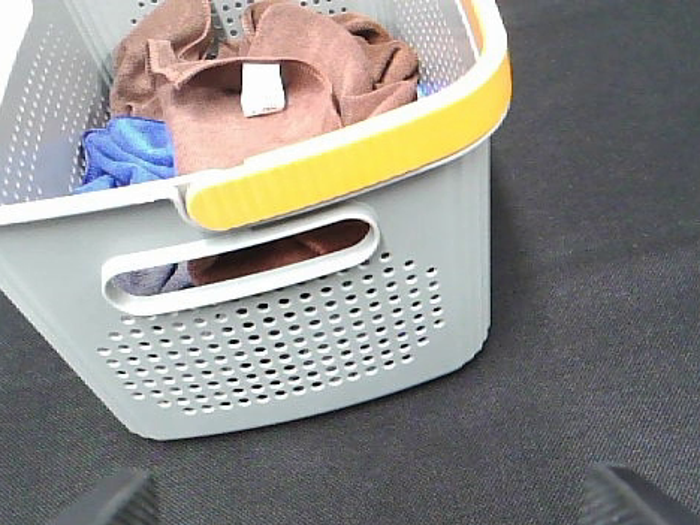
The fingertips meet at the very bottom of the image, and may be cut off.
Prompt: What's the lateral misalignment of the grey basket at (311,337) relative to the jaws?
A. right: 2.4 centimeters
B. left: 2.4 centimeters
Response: B.

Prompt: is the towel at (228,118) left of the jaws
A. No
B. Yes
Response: B.

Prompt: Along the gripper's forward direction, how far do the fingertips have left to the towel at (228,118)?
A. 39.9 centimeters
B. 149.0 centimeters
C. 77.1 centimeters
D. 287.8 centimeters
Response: A.

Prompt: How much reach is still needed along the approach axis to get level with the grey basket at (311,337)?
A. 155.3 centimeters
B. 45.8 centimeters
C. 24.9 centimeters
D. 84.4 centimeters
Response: C.

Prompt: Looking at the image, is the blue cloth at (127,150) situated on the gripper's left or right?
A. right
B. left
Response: B.

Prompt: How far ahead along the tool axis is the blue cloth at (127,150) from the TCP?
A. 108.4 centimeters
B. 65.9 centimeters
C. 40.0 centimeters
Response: C.

